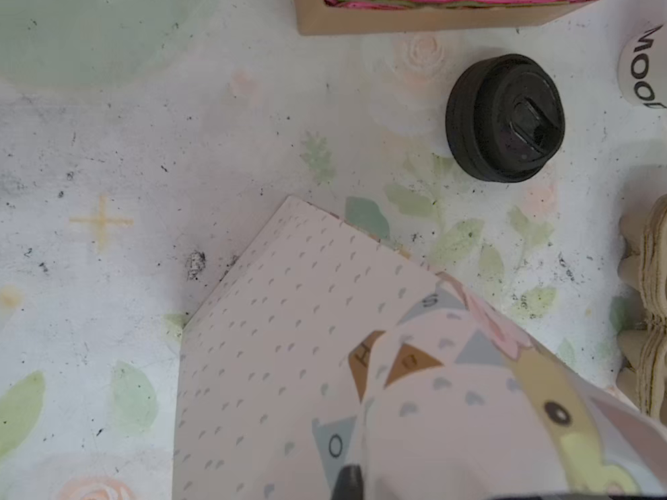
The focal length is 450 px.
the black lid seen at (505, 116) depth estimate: 32.8 centimetres.
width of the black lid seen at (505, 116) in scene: 9.0 centimetres.
